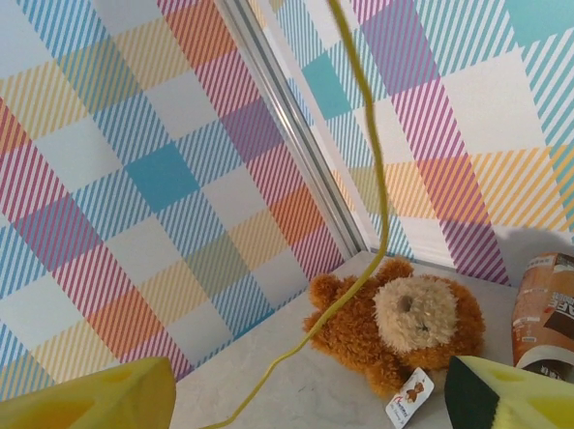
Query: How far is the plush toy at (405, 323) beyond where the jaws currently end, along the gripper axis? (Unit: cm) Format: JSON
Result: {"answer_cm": 21.0}
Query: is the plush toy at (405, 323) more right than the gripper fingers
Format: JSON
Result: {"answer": true}
